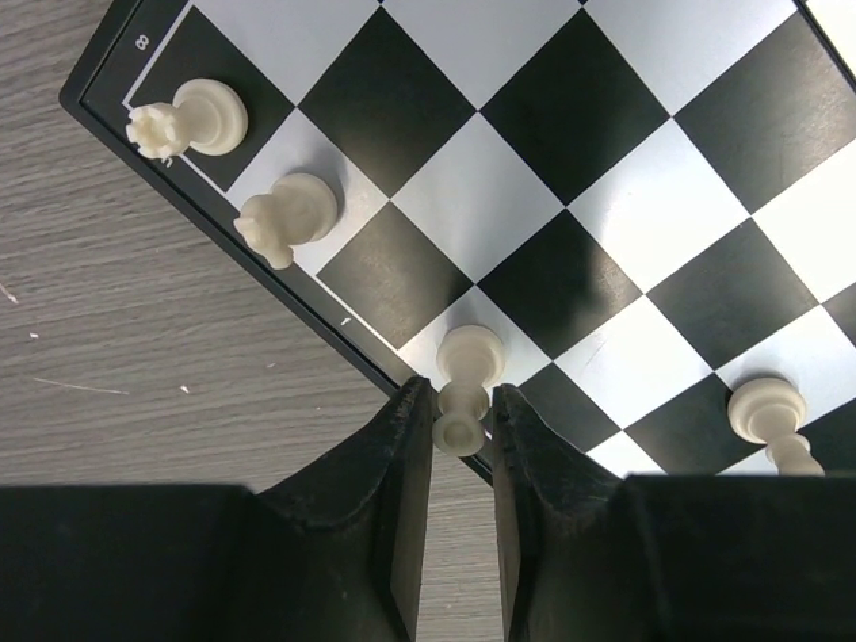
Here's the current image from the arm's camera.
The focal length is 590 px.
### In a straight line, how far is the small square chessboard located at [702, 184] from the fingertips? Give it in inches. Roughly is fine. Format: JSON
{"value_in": 3}

